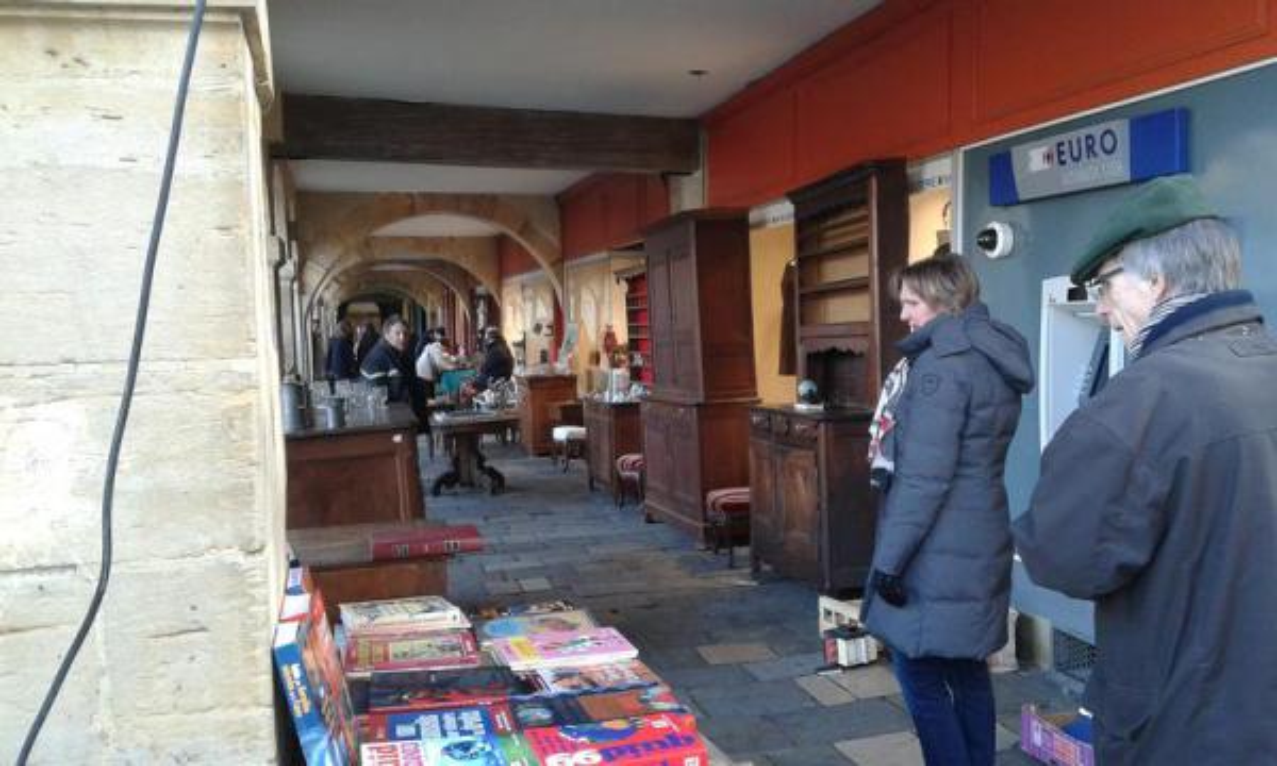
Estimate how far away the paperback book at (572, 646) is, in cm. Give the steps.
Endpoints: (495, 657), (631, 642)
Real size ≈ 31.4 cm
Apparent size = √((631 - 495)² + (657 - 642)²) = 137 px
Focal length ≈ 990 px
Depth = focal length × real size / apparent size = 990 × 31.4 / 137 = 226.9 cm
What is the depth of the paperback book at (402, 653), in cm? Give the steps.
Endpoints: (341, 656), (479, 648)
Real size ≈ 31.1 cm
Apparent size = √((479 - 341)² + (656 - 648)²) = 138 px
Depth = focal length × real size / apparent size = 990 × 31.1 / 138 = 223.1 cm
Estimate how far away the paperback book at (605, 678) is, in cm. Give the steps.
Endpoints: (539, 686), (653, 672)
Real size ≈ 24.1 cm
Apparent size = √((653 - 539)² + (686 - 672)²) = 115 px
Depth = focal length × real size / apparent size = 990 × 24.1 / 115 = 207.5 cm
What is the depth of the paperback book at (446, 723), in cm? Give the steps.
Endpoints: (360, 726), (512, 717)
Real size ≈ 26.8 cm
Apparent size = √((512 - 360)² + (726 - 717)²) = 152 px
Depth = focal length × real size / apparent size = 990 × 26.8 / 152 = 174.6 cm
